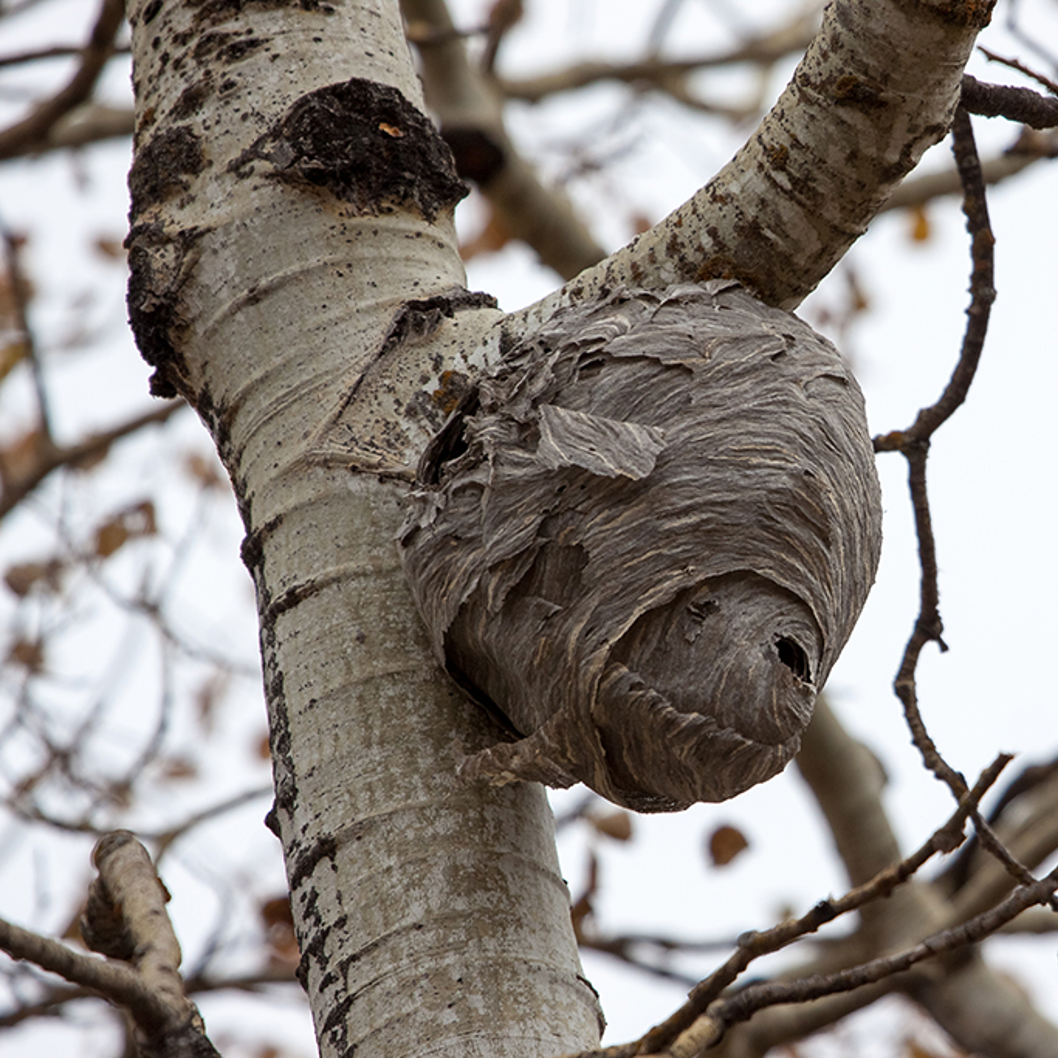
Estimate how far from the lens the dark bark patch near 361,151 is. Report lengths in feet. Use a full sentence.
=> The distance from the camera to the dark bark patch near 361,151 comes out to 4.3 ft.
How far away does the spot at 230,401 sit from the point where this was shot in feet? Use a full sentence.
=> The camera is separated from the spot at 230,401 by 4.2 ft.
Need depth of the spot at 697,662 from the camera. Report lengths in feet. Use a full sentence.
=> The camera sees the spot at 697,662 at a depth of 4.0 ft.
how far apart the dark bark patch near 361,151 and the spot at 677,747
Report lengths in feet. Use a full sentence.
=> From the dark bark patch near 361,151 to the spot at 677,747 it is 1.4 ft.
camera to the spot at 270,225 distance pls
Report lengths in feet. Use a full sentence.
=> The spot at 270,225 has a depth from the camera of 4.3 ft.
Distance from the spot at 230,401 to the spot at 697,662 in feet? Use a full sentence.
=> The spot at 230,401 lies at a distance from the spot at 697,662 of about 1.1 ft.
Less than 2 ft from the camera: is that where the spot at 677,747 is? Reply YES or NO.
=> NO
